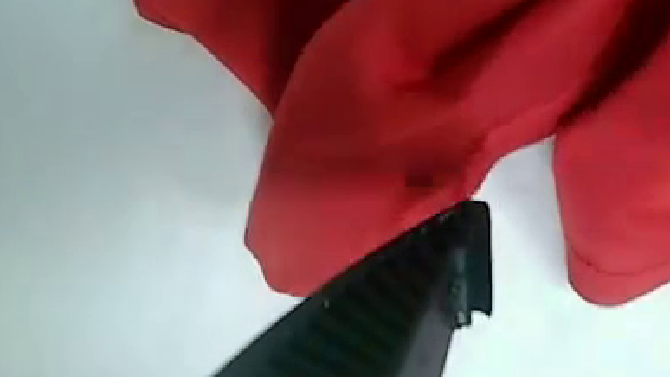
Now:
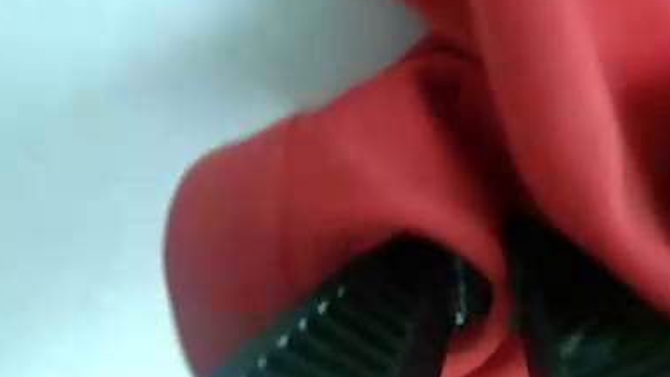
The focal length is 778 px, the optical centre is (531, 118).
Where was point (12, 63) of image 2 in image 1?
out of view
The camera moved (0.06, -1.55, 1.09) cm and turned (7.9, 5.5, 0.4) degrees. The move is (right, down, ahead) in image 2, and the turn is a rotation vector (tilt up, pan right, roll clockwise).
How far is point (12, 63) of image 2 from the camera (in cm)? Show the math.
Match in image 1: out of view, so can't triangulate
Estimated depth ≈ 12.9 cm
